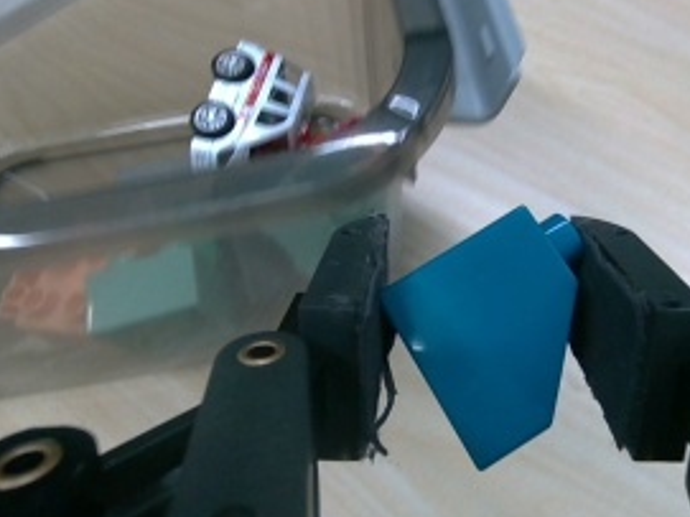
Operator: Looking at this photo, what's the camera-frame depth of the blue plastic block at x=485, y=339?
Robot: 9.0 cm
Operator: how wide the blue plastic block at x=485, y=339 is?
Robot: 2.7 cm
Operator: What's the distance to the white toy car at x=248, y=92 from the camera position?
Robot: 22.3 cm
